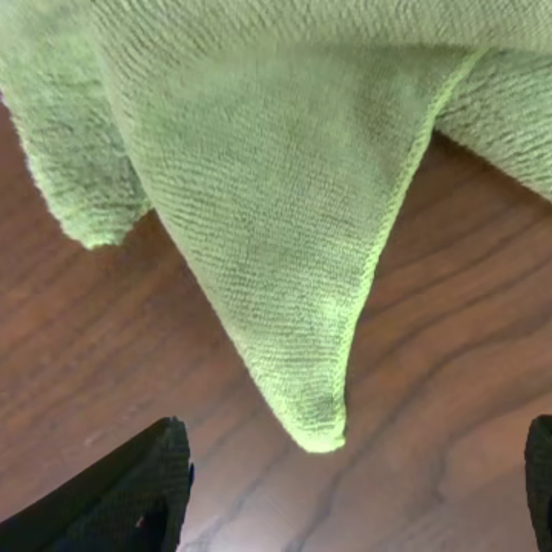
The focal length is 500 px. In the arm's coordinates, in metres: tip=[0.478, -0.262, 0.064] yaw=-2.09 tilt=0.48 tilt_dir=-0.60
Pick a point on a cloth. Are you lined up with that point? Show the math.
Cloth: at (236, 114)
Spot straight below the gripper: (341, 391)
Offset right in the picture ≈ -0.029 m
Offset up in the picture ≈ 0.078 m
Picture right, in the arm's axes = (cos(yaw), sin(yaw)) = (cos(-2.09), sin(-2.09)) = (-0.496, -0.868)
Picture up, in the arm's axes = (-sin(yaw), cos(yaw)) = (0.868, -0.496)
Move = offset right · picture right + offset up · picture up = -0.029 · (-0.496, -0.868) + 0.078 · (0.868, -0.496) = (0.082, -0.014) m
Target = tip + move = (0.478, -0.262) + (0.082, -0.014) = (0.560, -0.276) m
Distance to move = √(0.082² + (-0.014)²) = 0.083 m
Lined up (within 0.02 m)? 0.083 ≥ 0.02, so no
